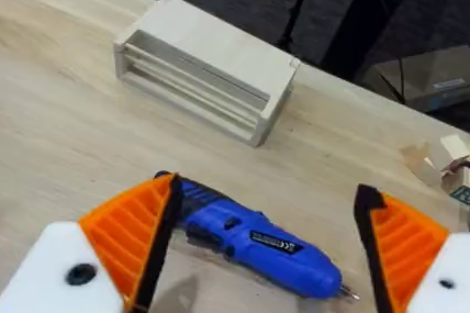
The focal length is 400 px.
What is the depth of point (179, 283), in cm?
36.7
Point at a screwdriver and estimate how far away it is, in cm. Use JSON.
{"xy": [225, 227], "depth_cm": 36.5}
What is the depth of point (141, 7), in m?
0.535
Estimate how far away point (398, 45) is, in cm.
209.4
